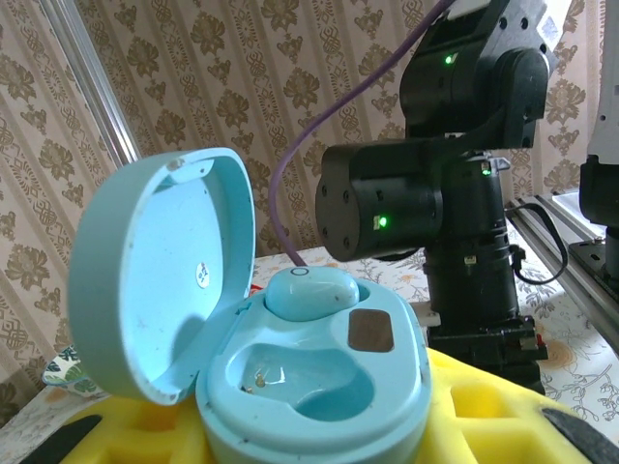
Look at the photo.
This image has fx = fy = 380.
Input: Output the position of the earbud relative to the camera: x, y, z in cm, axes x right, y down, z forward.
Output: (-0.2, 1.4, 8.3)
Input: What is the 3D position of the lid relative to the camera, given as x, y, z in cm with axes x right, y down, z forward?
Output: (-2.6, 0.4, 6.5)
